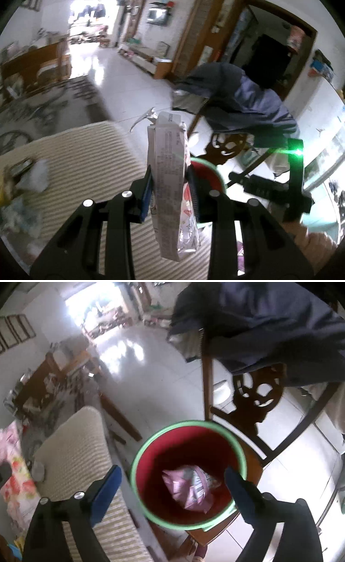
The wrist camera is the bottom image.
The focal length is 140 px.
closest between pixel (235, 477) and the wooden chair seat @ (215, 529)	pixel (235, 477)
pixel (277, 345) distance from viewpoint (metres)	0.183
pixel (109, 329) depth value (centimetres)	406.5
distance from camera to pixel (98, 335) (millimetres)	4075
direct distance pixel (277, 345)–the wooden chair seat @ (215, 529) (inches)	21.8
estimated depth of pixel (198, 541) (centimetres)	34.8
